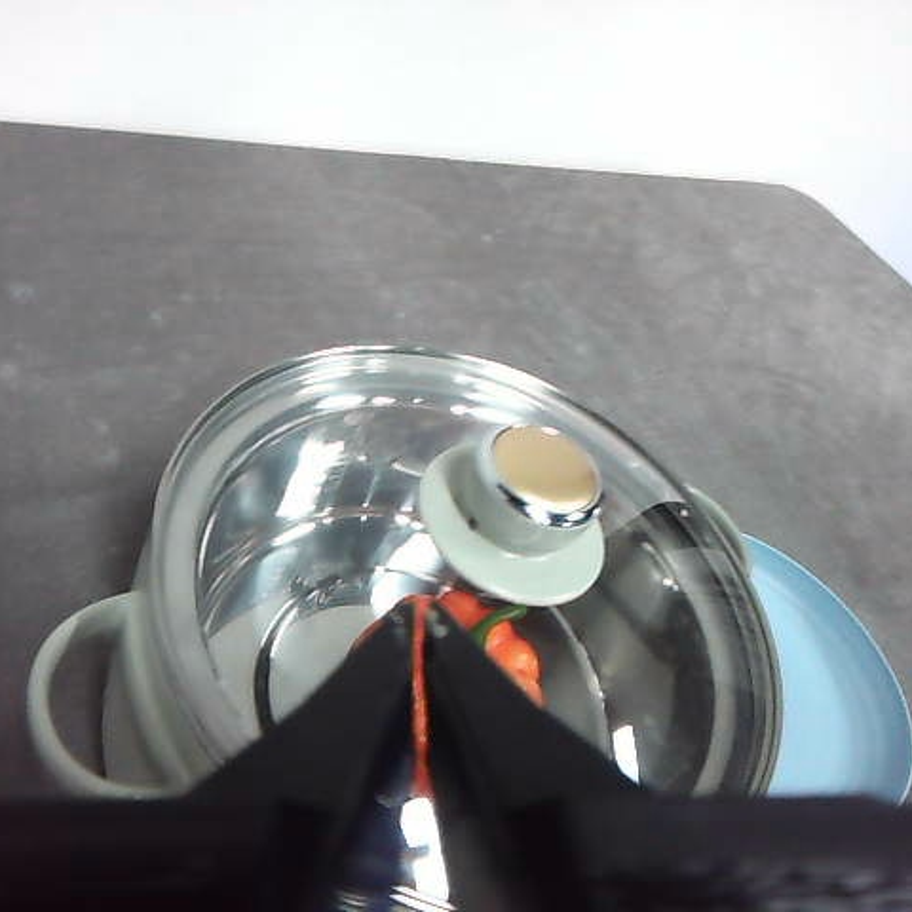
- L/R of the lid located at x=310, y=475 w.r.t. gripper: left
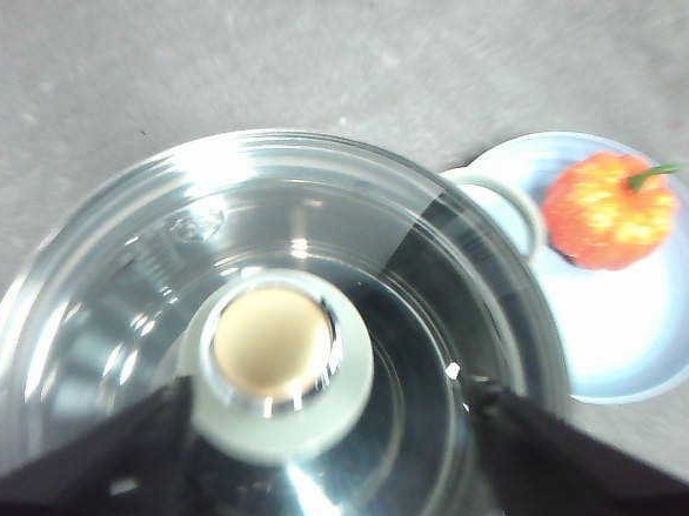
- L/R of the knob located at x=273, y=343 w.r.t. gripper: left
